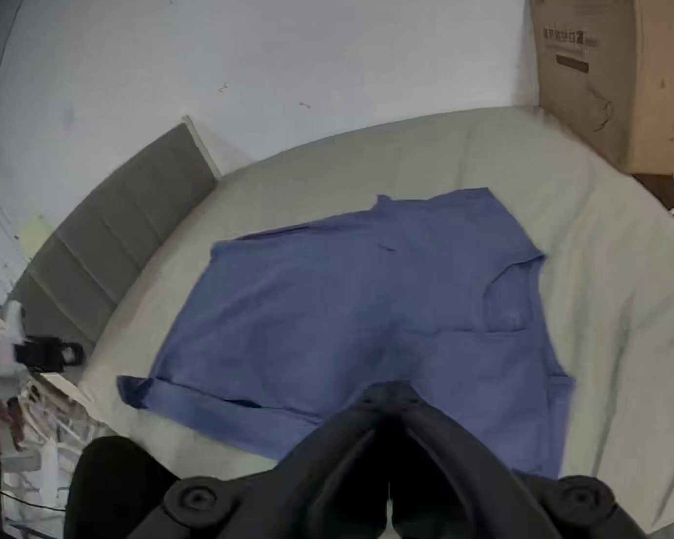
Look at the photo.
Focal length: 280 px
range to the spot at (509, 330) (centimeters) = 26.5
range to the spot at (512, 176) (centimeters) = 46.0
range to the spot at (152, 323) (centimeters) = 59.5
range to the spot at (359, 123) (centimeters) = 102.8
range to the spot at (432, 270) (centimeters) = 37.4
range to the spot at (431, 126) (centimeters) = 80.1
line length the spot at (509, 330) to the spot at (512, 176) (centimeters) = 36.1
